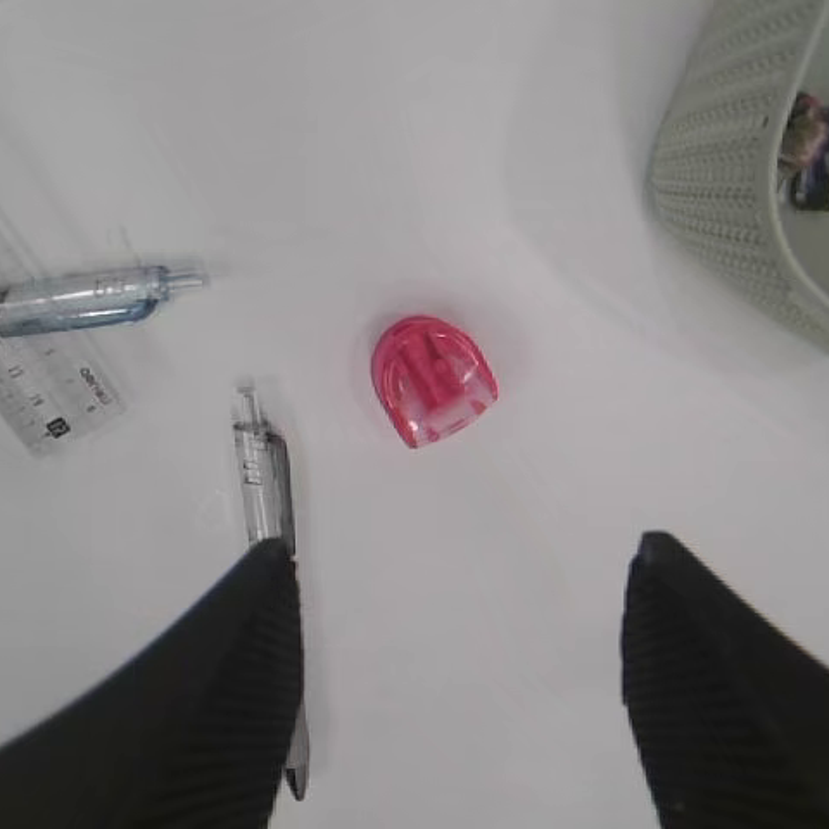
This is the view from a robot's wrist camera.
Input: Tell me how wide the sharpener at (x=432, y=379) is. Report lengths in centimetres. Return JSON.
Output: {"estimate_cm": 3.7}
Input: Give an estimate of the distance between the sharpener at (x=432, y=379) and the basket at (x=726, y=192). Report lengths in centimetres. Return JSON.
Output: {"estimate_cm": 10.7}
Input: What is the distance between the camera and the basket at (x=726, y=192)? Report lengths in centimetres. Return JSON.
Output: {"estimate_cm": 22.9}
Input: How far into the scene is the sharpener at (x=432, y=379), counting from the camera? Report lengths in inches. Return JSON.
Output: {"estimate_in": 10.9}
